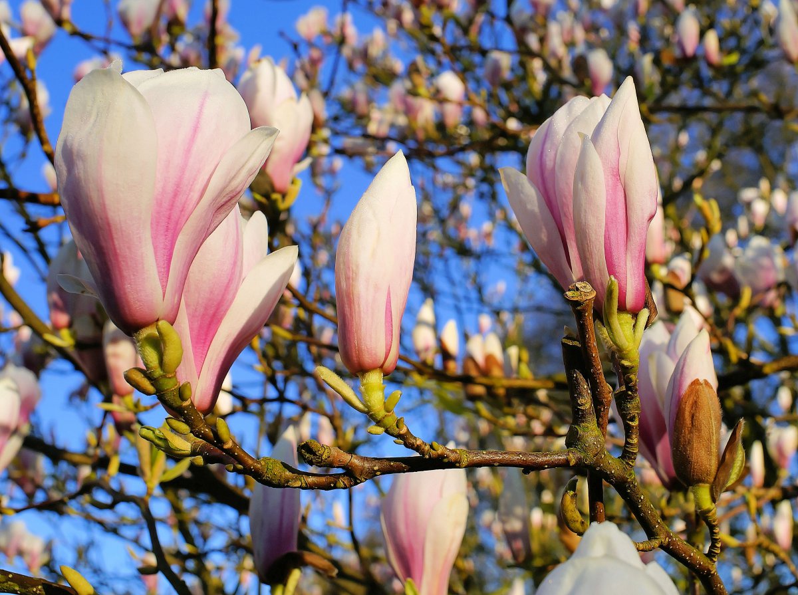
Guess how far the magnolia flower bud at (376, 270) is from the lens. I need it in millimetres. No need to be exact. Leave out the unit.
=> 373
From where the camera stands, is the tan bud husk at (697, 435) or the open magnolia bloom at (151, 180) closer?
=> open magnolia bloom
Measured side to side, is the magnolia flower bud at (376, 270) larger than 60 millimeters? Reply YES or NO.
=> NO
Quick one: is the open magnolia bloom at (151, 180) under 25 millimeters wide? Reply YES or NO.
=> NO
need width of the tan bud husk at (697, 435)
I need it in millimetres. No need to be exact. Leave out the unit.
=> 17
